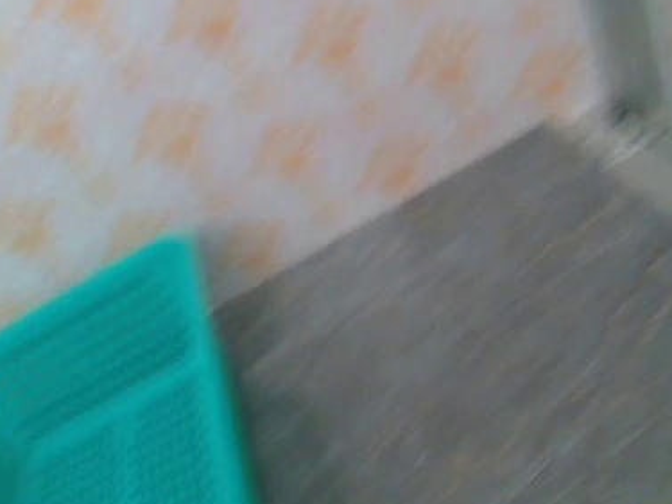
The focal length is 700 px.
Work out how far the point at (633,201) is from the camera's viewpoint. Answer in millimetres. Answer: About 491 millimetres.
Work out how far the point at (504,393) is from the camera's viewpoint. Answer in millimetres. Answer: About 423 millimetres.
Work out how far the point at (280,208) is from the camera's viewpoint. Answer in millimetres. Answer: About 595 millimetres.
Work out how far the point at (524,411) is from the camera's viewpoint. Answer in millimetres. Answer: About 408 millimetres.
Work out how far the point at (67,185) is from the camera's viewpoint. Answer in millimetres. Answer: About 531 millimetres.
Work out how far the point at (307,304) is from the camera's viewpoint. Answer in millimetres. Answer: About 554 millimetres.
